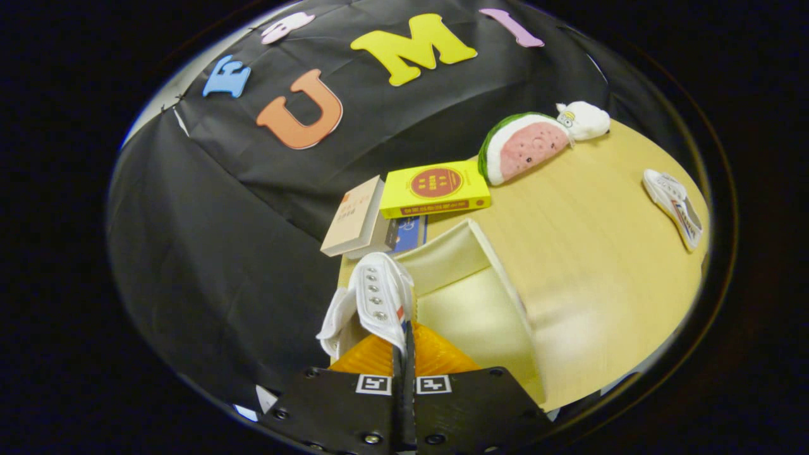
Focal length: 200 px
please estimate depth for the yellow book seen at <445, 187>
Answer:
The camera is 48.5 centimeters from the yellow book seen at <445, 187>.
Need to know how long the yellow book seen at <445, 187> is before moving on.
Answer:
26.4 centimeters end to end.
